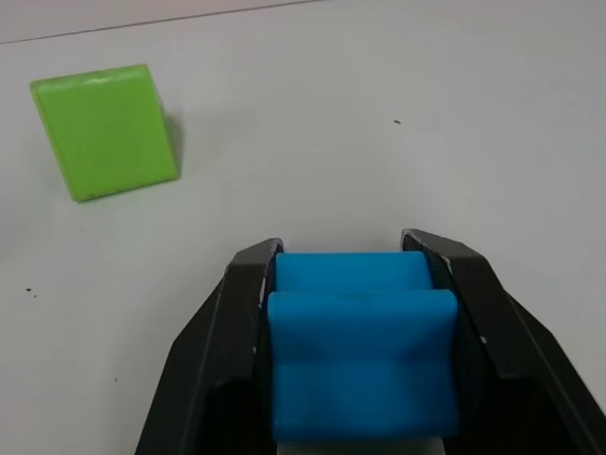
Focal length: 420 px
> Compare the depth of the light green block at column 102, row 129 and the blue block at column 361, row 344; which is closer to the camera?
the blue block
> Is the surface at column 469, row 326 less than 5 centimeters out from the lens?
nope
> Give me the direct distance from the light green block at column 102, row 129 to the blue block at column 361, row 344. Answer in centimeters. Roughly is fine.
~10 centimeters
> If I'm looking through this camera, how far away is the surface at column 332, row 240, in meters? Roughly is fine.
The depth is 0.12 meters.
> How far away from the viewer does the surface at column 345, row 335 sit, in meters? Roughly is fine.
Maybe 0.07 meters.
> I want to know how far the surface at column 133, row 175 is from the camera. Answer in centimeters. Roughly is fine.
13 centimeters.
